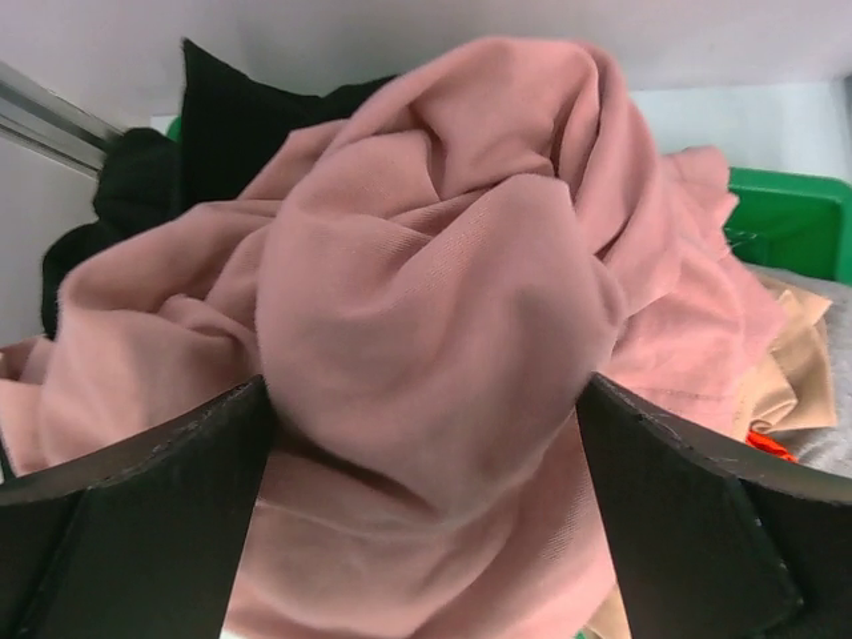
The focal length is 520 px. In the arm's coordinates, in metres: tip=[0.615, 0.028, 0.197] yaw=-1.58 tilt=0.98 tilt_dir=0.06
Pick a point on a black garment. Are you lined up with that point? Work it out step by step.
Black garment: pixel (226, 133)
Going straight down, the gripper lands at: (424, 385)
Error right in the picture ≈ -0.069 m
Error up in the picture ≈ 0.085 m
Picture right, in the arm's axes = (cos(yaw), sin(yaw)) = (cos(-1.58), sin(-1.58)) = (-0.009, -1.000)
Picture up, in the arm's axes = (-sin(yaw), cos(yaw)) = (1.000, -0.009)
Move = error right × picture right + error up × picture up = -0.069 × (-0.009, -1.000) + 0.085 × (1.000, -0.009) = (0.086, 0.068) m
New position = tip + move = (0.615, 0.028) + (0.086, 0.068) = (0.701, 0.096) m
Length of the move = √(0.086² + 0.068²) = 0.110 m
Lined up (within 0.02 m)? 0.110 ≥ 0.02, so no
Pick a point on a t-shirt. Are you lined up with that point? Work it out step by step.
T-shirt: pixel (441, 306)
Going straight down, the gripper lands at: (424, 385)
Error right in the picture ≈ 0.008 m
Error up in the picture ≈ 0.019 m
Picture right, in the arm's axes = (cos(yaw), sin(yaw)) = (cos(-1.58), sin(-1.58)) = (-0.009, -1.000)
Picture up, in the arm's axes = (-sin(yaw), cos(yaw)) = (1.000, -0.009)
Move = error right × picture right + error up × picture up = 0.008 × (-0.009, -1.000) + 0.019 × (1.000, -0.009) = (0.019, -0.008) m
New position = tip + move = (0.615, 0.028) + (0.019, -0.008) = (0.634, 0.020) m
Length of the move = √(0.019² + (-0.008)²) = 0.021 m
Lined up (within 0.02 m)? 0.021 ≥ 0.02, so no
